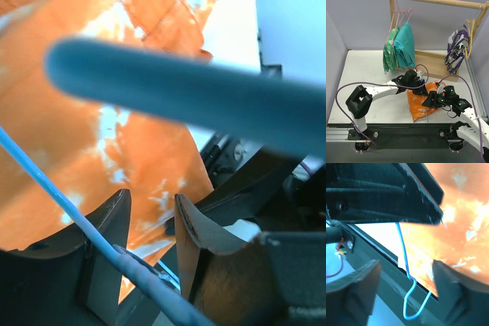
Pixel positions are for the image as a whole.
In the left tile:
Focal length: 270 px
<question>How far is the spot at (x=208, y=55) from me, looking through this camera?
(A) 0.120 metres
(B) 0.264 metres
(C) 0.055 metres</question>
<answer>B</answer>
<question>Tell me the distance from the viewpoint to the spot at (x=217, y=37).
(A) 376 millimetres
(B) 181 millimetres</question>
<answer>A</answer>
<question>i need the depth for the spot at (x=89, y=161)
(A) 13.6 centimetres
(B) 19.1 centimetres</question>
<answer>B</answer>
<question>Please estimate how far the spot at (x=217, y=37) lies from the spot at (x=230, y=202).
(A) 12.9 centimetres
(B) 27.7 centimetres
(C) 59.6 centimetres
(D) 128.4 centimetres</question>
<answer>B</answer>
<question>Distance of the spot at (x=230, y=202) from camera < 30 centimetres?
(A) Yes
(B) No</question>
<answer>A</answer>
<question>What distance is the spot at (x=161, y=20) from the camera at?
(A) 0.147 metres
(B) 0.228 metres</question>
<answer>B</answer>
